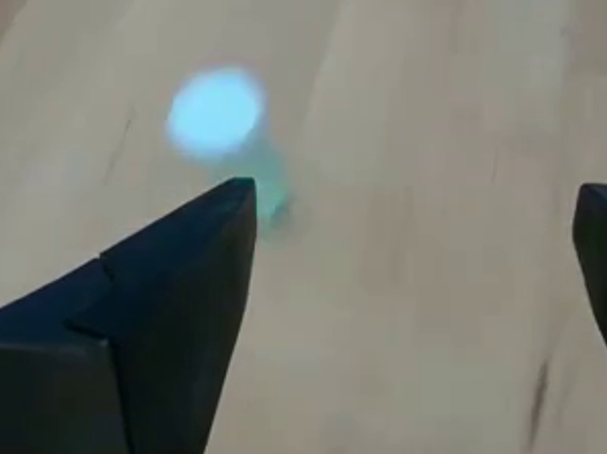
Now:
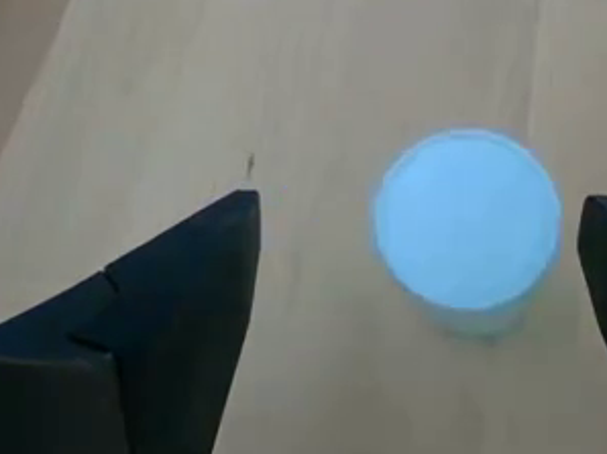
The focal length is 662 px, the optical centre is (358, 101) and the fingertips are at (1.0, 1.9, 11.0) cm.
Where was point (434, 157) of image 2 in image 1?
[205, 90]
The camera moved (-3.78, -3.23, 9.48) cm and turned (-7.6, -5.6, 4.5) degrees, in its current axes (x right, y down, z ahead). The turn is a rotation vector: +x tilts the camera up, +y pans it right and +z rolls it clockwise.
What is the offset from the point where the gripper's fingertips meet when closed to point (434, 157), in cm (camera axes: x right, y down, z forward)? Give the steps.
Same point in image 1: (205, 90)
Lens distortion: small
Corrected for the turn = (205, 90) rotated by (7.6, 5.6, -4.5) degrees = (267, 12)
Parallax in x = 267 - 434 = -167 px
Pixels from centre = 267 - 358 = -91 px
Depth = (focal length * move right - pixels from centre * move ahead) / parallax = (662 * (-3.78) - (-91) * 9.48) / (-167) = (-2502.36 - (-862.68)) / (-167) = -1639.68 / (-167) = 9.8 cm
Right of the camera = (x - centre x) * depth / focal length = (434 - 358) * 9.8 / 662 = 1.1 cm
Down from the camera = (y - centre y) * depth / focal length = (157 - 101) * 9.8 / 662 = 0.8 cm
Offset = (right, down, depth) - fingertips = (1.1, 0.8, 9.8) - (1.0, 1.9, 11.0) = (0.1, -1.1, -1.2) cm
Between the fingers? maybe
